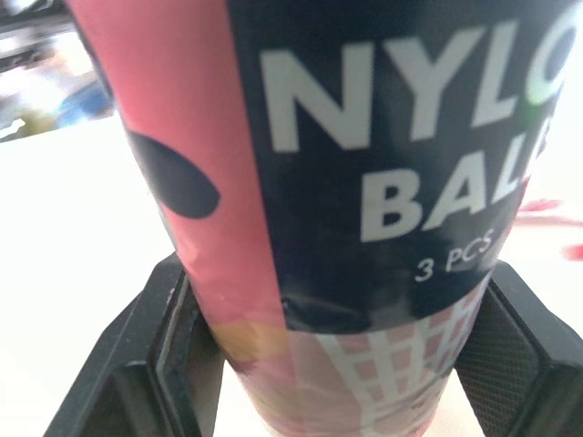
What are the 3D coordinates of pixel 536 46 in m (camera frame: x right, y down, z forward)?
(0.033, -0.023, 0.048)

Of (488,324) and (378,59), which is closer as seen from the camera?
(378,59)

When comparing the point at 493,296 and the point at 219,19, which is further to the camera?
the point at 493,296

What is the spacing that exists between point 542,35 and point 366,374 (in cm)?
5.6

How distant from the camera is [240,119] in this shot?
0.049m

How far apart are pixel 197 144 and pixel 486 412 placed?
0.236ft

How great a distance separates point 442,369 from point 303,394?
26 mm

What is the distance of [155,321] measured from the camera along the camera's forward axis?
60 millimetres

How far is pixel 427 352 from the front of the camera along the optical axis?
0.060 metres

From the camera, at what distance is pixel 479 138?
53 mm

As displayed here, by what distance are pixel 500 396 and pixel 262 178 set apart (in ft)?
0.190

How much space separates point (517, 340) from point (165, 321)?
0.198 ft

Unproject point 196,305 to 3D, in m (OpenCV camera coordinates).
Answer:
(-0.018, 0.016, 0.067)

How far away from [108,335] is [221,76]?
46mm

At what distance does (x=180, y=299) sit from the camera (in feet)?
0.217

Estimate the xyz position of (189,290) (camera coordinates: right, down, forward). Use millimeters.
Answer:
(-20, 14, 69)

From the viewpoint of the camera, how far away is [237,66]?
4.5 cm

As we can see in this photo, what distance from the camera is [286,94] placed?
4.6cm

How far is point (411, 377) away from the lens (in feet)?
0.204

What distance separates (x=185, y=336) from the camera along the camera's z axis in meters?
0.061

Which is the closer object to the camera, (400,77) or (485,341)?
(400,77)
